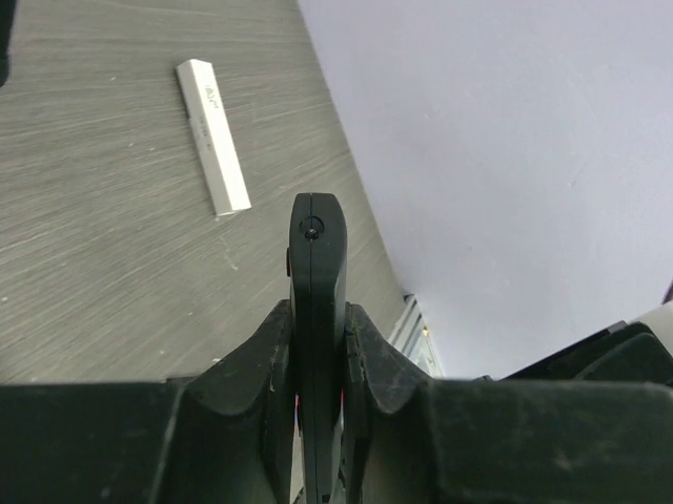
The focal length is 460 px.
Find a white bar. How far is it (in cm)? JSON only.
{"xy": [199, 86], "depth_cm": 43.6}
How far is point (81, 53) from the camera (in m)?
0.36
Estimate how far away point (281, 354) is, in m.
0.10
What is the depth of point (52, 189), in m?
0.32
